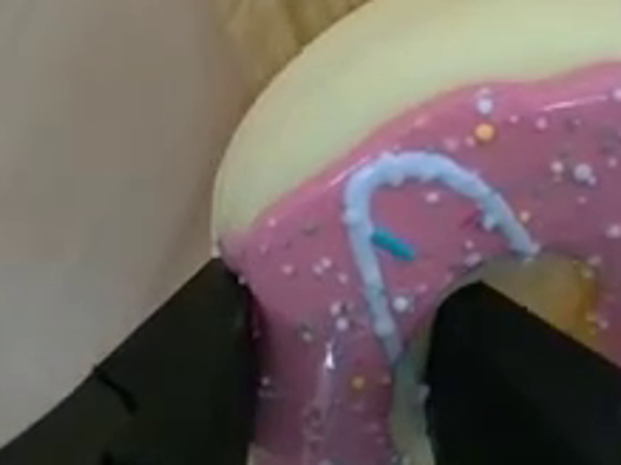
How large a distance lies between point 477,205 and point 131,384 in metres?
0.038

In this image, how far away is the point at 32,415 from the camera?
0.157 metres

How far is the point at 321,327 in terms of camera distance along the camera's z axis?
9.5 cm

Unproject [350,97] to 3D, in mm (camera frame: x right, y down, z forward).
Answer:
(4, -14, 92)

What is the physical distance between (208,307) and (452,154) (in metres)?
0.028

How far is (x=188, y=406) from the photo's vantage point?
0.070 m

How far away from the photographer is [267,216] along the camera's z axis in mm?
94

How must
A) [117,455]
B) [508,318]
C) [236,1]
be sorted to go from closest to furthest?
[117,455], [508,318], [236,1]

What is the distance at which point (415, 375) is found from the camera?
0.099 meters

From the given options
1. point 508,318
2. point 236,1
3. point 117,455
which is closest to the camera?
point 117,455

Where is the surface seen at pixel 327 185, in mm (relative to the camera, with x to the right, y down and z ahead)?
(2, -5, 90)

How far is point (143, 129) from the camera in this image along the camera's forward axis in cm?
13.6

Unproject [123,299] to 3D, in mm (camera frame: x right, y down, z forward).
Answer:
(-31, 11, 150)

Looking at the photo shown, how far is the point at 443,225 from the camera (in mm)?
91

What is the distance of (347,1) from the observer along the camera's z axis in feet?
0.437

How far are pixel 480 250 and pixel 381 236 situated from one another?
10 mm

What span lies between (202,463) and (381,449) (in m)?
0.041

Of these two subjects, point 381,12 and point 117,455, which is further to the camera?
point 381,12

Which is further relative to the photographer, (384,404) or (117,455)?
(384,404)

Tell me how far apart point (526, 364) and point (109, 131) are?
0.253 feet

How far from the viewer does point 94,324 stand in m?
0.151

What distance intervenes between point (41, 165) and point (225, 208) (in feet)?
0.153

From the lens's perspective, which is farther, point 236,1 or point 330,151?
point 236,1
